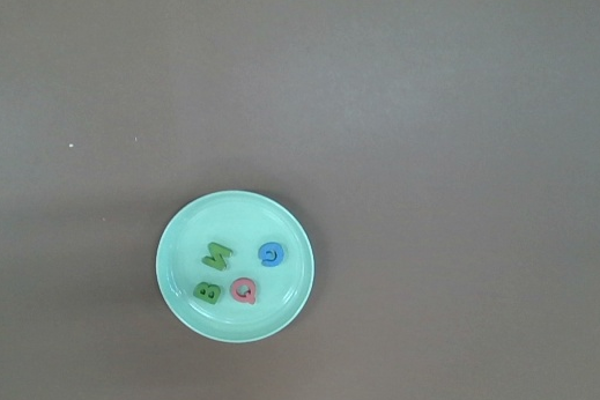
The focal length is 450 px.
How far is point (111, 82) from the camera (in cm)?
53.0
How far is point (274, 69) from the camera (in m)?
0.524
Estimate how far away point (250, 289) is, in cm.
58.5
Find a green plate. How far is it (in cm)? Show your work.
Location: (236, 258)
Edge pixels: (156, 266), (313, 266)
Size in the image = 313 − 156 = 157 px
True size ≈ 19.8 cm
Depth = focal length × true size ÷ size in the image = 450 × 19.8 ÷ 157 = 56.8 cm
